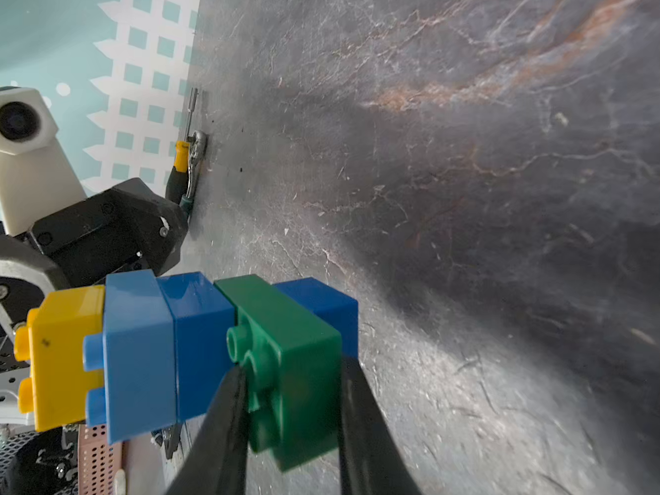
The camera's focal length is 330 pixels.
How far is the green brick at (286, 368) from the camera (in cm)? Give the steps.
Actual span: about 2.4 cm
Endpoints: (247, 376), (340, 358)
Span in the image = sqrt((340 - 247)^2 + (376 - 358)^2) = 95 px
Distance from the camera = focal length * actual span / span in the image = 330 * 2.4 / 95 = 8.3 cm
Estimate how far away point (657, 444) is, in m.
0.08
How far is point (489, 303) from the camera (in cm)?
11.2
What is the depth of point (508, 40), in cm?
11.4
